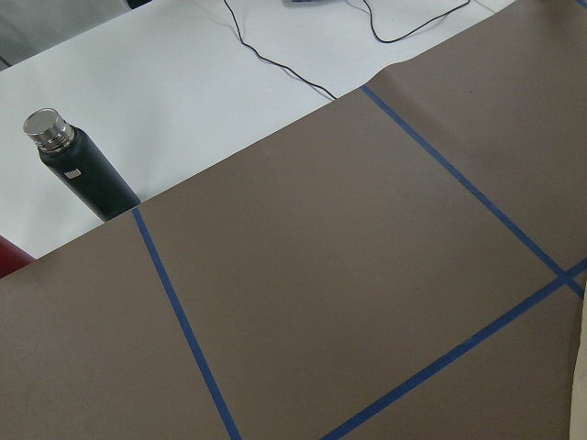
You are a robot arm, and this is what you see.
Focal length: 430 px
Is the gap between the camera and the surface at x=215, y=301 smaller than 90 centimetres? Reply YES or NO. YES.
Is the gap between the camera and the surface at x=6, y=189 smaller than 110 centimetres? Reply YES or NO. YES.
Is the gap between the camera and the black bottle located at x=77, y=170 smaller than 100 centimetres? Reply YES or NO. YES.
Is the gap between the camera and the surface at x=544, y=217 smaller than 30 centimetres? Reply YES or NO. NO.
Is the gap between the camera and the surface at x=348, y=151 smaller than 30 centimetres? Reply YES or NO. NO.
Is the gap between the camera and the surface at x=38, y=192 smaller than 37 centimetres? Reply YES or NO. NO.
